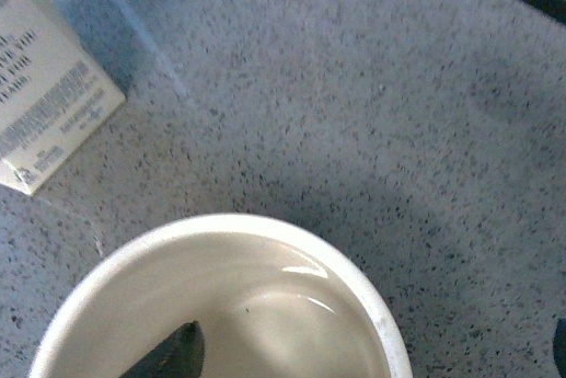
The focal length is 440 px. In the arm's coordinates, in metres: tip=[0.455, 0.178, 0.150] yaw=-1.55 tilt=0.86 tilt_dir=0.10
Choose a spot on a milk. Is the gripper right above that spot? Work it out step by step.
Milk: pixel (34, 87)
Spot straight below the gripper: (364, 335)
Offset right in the picture ≈ -0.140 m
Offset up in the picture ≈ 0.107 m
Picture right, in the arm's axes = (cos(yaw), sin(yaw)) = (cos(-1.55), sin(-1.55)) = (0.021, -1.000)
Picture up, in the arm's axes = (-sin(yaw), cos(yaw)) = (1.000, 0.021)
Move = offset right × picture right + offset up × picture up = -0.140 × (0.021, -1.000) + 0.107 × (1.000, 0.021) = (0.104, 0.142) m
Target = tip + move = (0.455, 0.178) + (0.104, 0.142) = (0.559, 0.320) m
Length of the move = √(0.104² + 0.142²) = 0.176 m
Lined up (within 0.02 m)? 0.176 ≥ 0.02, so no
